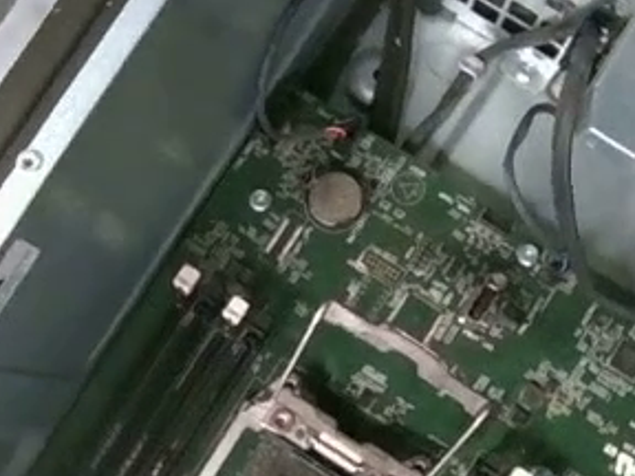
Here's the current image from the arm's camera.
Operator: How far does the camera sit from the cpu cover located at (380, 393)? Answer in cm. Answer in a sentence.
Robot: The cpu cover located at (380, 393) has a depth from the camera of 31.5 centimetres.
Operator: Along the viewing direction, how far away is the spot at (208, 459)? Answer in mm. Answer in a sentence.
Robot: From the lens, the spot at (208, 459) is about 310 millimetres away.
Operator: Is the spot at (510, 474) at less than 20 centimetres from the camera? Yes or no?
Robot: No.
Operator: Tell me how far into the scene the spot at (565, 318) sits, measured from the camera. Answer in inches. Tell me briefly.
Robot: The depth of the spot at (565, 318) is 12.5 inches.
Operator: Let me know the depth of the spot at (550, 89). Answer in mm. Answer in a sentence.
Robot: The spot at (550, 89) appears at a camera distance of 350 millimetres.
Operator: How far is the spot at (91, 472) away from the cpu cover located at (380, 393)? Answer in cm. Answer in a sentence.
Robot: Measured point to point, the spot at (91, 472) and the cpu cover located at (380, 393) are 10.8 centimetres apart.
